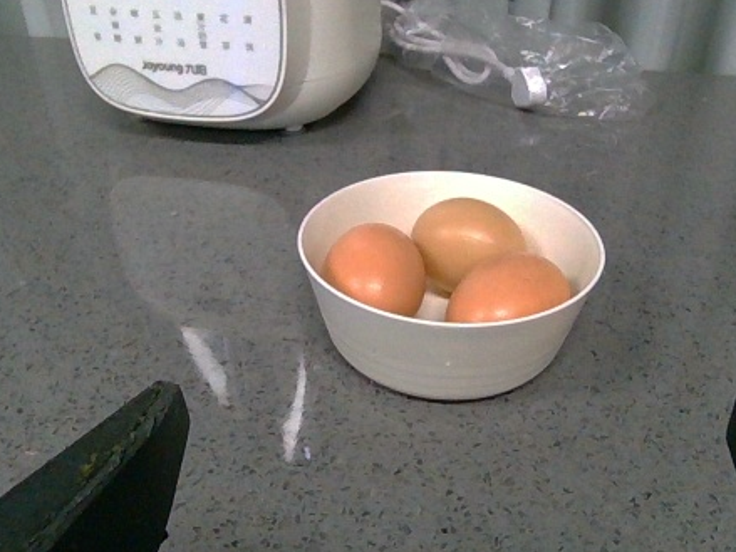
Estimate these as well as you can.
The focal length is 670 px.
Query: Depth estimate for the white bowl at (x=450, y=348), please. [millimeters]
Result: About 222 mm
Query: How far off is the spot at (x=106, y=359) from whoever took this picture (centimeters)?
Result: About 27.2 cm
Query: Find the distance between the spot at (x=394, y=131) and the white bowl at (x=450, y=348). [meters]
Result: About 0.295 m
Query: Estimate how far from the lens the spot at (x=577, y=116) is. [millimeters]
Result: About 517 mm
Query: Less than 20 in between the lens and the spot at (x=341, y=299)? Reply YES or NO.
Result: YES
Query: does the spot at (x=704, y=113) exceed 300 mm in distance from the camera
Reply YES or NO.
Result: YES
